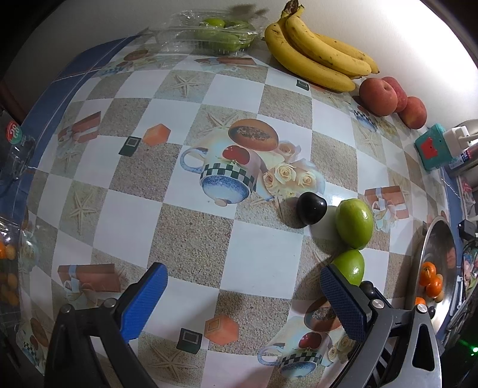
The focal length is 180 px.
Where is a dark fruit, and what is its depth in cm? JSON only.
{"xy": [311, 208], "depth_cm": 15.3}
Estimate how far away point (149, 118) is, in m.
0.17
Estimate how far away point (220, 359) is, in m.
0.13
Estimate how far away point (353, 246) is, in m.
0.15
